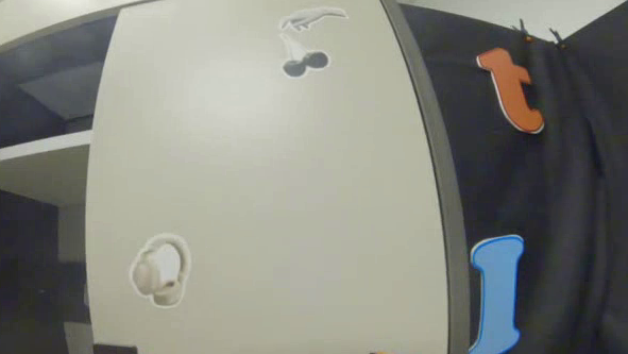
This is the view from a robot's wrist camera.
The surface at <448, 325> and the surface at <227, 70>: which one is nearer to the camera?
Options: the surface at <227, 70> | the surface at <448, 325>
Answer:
the surface at <448, 325>
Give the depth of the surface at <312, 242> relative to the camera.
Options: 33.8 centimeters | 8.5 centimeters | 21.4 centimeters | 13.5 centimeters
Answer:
21.4 centimeters
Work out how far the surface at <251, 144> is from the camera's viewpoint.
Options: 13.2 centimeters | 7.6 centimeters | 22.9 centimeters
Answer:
22.9 centimeters
